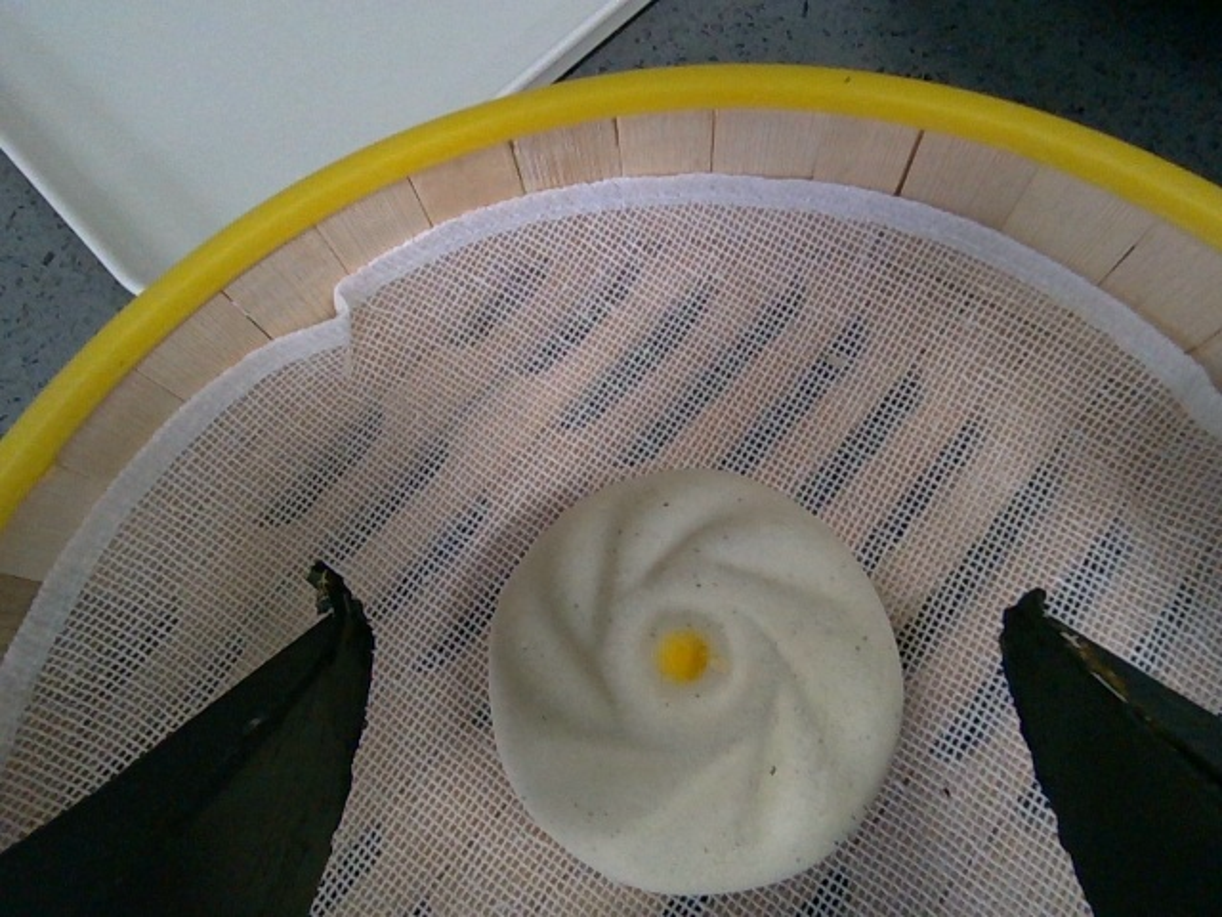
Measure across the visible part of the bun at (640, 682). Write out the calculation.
Real size ≈ 5.2 cm
Edges: (491, 682), (900, 682)
Size in pixels = 900 - 491 = 409 px
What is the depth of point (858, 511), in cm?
12.7
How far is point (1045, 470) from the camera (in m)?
0.125
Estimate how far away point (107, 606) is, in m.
0.116
